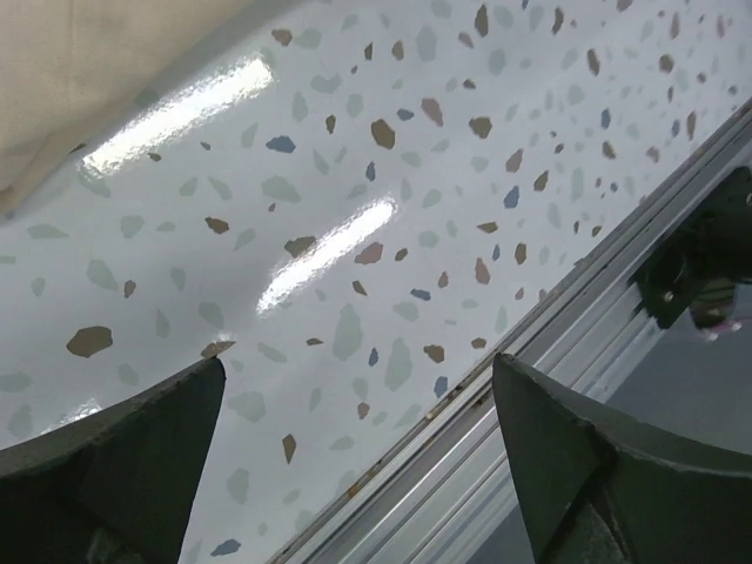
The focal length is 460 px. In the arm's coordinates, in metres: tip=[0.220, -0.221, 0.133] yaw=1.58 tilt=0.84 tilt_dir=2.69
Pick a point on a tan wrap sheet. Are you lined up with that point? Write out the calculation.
Tan wrap sheet: pixel (76, 58)
Spot straight below the gripper: (267, 305)
Offset right in the image ≈ -0.081 m
Offset up in the image ≈ 0.108 m
Image right, in the arm's axes = (cos(yaw), sin(yaw)) = (cos(1.58), sin(1.58)) = (-0.009, 1.000)
Image up, in the arm's axes = (-sin(yaw), cos(yaw)) = (-1.000, -0.009)
Move = offset right × image right + offset up × image up = -0.081 × (-0.009, 1.000) + 0.108 × (-1.000, -0.009) = (-0.107, -0.082) m
Target = tip + move = (0.220, -0.221) + (-0.107, -0.082) = (0.113, -0.303) m
Distance to move = √((-0.107)² + (-0.082)²) = 0.135 m
Lined up (within 0.02 m)? 0.135 ≥ 0.02, so no
